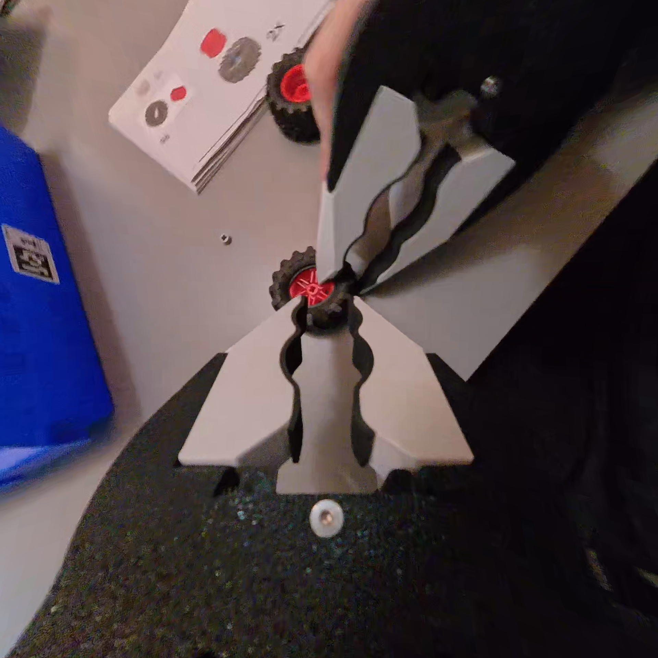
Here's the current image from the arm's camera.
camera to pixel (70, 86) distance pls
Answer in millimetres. I'd say 266 mm.
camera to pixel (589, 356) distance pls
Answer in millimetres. I'd say 203 mm.
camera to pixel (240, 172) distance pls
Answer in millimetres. I'd say 222 mm.
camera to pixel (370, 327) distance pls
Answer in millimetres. I'd say 110 mm.
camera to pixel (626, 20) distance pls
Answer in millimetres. I'd say 82 mm.
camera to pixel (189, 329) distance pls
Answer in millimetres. I'd say 213 mm.
